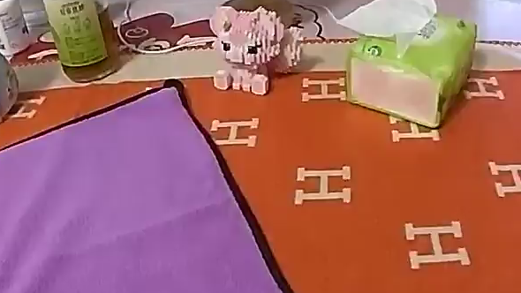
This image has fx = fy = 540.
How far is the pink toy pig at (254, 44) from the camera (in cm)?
57.2
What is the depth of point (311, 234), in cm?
41.7
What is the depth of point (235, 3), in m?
0.698
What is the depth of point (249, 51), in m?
0.544
